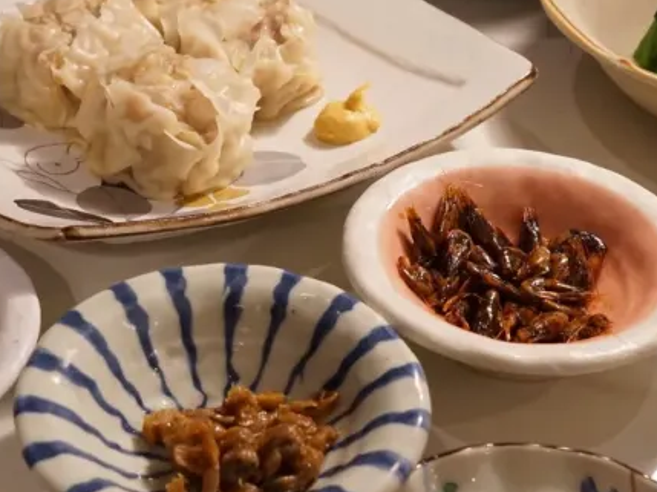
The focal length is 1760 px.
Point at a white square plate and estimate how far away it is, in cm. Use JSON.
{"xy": [287, 157], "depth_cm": 57.2}
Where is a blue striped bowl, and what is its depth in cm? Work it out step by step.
Location: (198, 371)
Edge pixels: (14, 408), (424, 396)
Apparent span = √((424 - 14)² + (408 - 396)²) = 410 px
True span ≈ 11.0 cm
Depth = focal length · true span / apparent span = 1760 · 11.0 / 410 = 47.2 cm
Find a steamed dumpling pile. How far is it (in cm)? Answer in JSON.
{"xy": [161, 60], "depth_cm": 56.3}
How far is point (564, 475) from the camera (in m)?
0.468
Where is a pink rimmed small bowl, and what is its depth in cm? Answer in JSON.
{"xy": [561, 204], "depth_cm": 54.2}
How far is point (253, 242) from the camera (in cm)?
55.7
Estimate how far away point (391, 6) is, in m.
0.623
